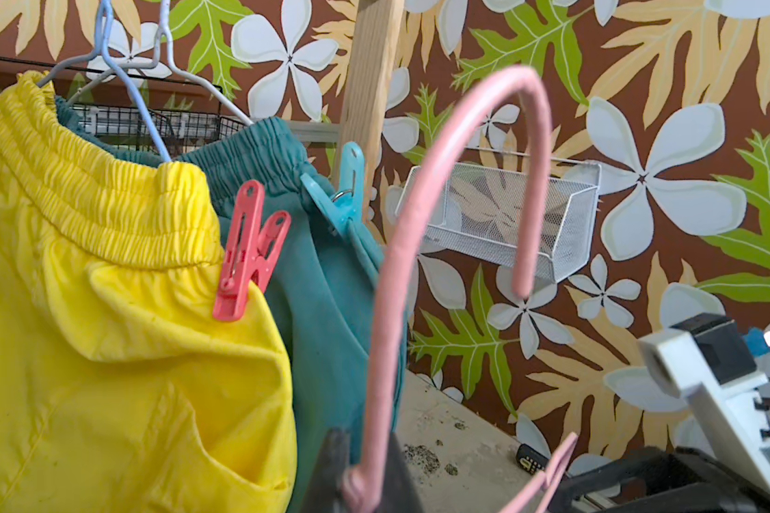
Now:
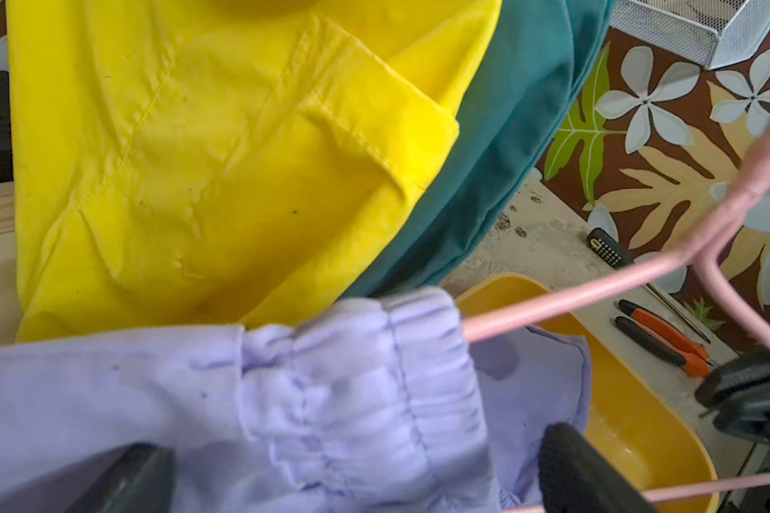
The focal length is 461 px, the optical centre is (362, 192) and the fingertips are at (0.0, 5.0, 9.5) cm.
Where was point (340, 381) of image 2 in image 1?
out of view
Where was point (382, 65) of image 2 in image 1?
[207, 457]
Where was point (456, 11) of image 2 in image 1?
[261, 401]
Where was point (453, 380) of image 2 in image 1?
out of view
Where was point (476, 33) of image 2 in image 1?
[277, 418]
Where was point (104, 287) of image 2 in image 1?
out of view
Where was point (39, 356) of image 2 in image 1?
out of view
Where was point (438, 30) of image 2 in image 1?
[251, 415]
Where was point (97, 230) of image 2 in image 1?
out of view
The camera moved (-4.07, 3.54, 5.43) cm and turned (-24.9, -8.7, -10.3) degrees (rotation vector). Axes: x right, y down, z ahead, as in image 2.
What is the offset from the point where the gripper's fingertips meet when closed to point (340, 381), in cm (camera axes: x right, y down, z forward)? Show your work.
In image 1: out of view, so can't triangulate
Depth ≈ 8.4 cm
Right of the camera ≈ -0.4 cm
Down from the camera ≈ 3.2 cm
From the fingertips = (right, down, depth) − fingertips = (-0.4, 3.2, 8.4) − (0.0, 5.0, 9.5) = (-0.4, -1.8, -1.1) cm
Between the fingers? no
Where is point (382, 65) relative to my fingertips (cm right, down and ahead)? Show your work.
In image 1: (207, 457)
Lens distortion: small, but non-square pixels can throw off triangulation
Depth ≈ 13.3 cm
Right of the camera ≈ 0.6 cm
Down from the camera ≈ -3.4 cm
From the fingertips = (right, down, depth) − fingertips = (0.6, -3.4, 13.3) − (0.0, 5.0, 9.5) = (0.6, -8.4, 3.8) cm
Between the fingers? no
